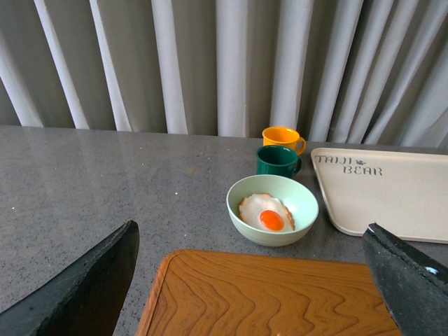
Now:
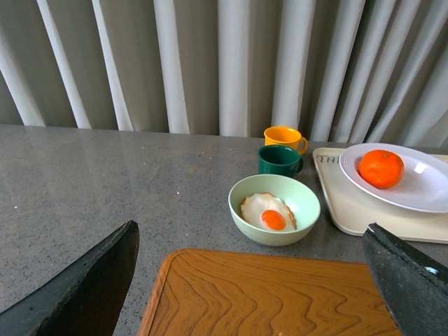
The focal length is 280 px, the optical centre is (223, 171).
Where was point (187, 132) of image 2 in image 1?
[185, 133]
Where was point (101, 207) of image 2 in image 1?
[99, 208]
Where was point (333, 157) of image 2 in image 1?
[331, 157]
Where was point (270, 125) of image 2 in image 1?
[268, 126]
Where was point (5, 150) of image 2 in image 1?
[3, 151]
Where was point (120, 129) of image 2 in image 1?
[118, 130]
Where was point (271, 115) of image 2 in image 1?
[269, 116]
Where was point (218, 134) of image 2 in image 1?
[216, 135]
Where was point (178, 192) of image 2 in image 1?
[176, 193]
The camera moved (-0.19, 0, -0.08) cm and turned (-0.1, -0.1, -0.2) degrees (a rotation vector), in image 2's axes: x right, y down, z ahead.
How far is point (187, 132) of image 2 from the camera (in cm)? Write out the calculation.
Same point in image 1: (185, 133)
Lens distortion: small
Without the rotation = (185, 133) rotated by (0.1, 0.1, 0.2) degrees = (186, 132)
Parallax in x = 186 - 187 = -1 px, too small to triangulate
Depth ≈ 70.7 cm
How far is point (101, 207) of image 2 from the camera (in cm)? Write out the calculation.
Same point in image 1: (99, 208)
Lens distortion: small
Without the rotation = (99, 208) rotated by (0.1, 0.1, 0.2) degrees = (99, 207)
Parallax in x = 99 - 101 = -2 px, too small to triangulate
Depth ≈ 46.9 cm
